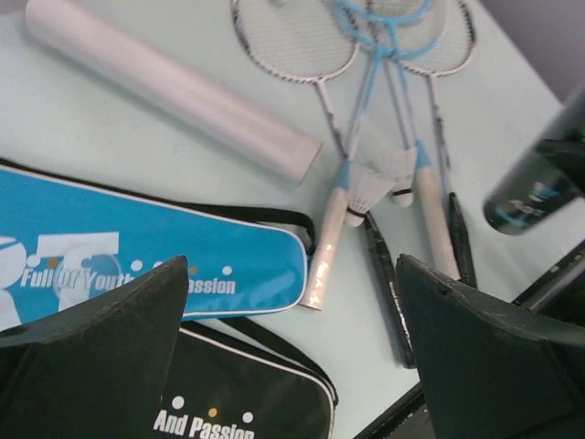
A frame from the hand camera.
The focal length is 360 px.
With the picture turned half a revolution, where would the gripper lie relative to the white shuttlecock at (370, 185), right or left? right
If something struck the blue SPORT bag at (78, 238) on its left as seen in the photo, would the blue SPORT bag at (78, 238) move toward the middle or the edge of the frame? the middle
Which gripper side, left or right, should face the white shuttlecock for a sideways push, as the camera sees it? right
